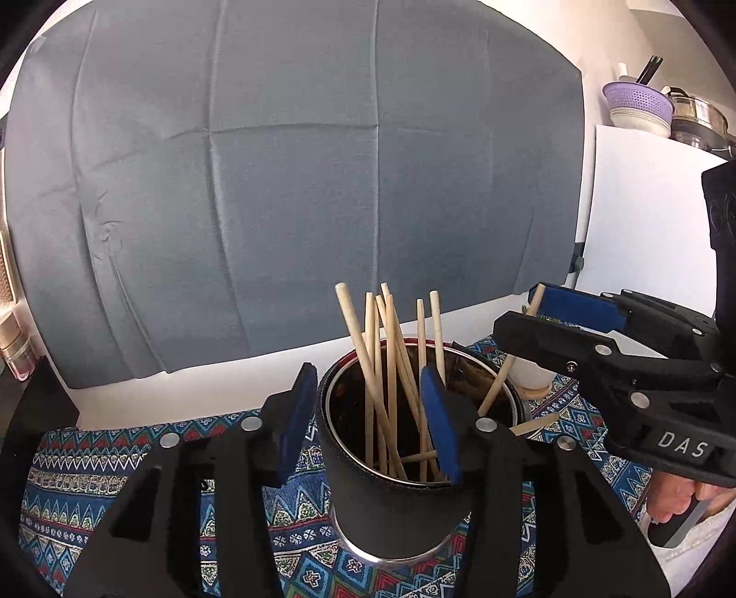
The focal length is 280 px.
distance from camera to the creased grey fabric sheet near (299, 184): 31.2 cm.
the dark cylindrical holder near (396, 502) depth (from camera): 9.4 cm.
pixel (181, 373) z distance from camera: 34.9 cm.
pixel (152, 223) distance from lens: 25.6 cm.
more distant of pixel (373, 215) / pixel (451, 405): Pixel (373, 215).
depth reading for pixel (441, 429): 8.4 cm.
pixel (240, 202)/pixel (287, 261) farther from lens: Pixel (287, 261).
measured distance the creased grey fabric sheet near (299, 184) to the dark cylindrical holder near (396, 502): 32.2 cm.
